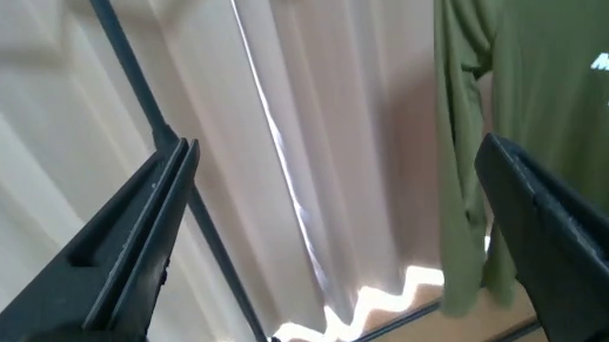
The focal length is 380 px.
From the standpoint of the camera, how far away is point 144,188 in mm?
117

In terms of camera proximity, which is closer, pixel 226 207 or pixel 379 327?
pixel 226 207

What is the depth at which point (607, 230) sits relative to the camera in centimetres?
8.7

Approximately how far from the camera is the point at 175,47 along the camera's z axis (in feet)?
2.064

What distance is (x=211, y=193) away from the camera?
2.643ft

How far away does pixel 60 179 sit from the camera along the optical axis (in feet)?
2.157

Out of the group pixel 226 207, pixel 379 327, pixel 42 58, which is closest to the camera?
pixel 42 58

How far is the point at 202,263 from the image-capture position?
33.57 inches

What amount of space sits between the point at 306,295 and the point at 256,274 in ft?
0.505

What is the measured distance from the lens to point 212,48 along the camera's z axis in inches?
24.31

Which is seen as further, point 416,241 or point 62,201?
point 416,241

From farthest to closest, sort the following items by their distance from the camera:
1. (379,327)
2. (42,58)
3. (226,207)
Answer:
1. (379,327)
2. (226,207)
3. (42,58)

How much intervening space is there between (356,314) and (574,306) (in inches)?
44.50

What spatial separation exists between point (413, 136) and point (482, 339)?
59.8 cm

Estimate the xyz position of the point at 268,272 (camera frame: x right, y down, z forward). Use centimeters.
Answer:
(-9.7, 26.3, 100.2)

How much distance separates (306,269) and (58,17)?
0.735m

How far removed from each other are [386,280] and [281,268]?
336mm

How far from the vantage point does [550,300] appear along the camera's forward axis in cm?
9.7

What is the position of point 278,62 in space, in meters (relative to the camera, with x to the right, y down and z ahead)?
(-0.046, -0.180, 0.622)

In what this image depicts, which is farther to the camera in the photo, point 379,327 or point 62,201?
point 379,327

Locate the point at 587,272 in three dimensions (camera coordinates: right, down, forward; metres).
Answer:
(0.063, 0.022, 0.083)

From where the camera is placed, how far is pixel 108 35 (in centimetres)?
40.8

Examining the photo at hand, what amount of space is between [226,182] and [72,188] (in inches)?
11.25
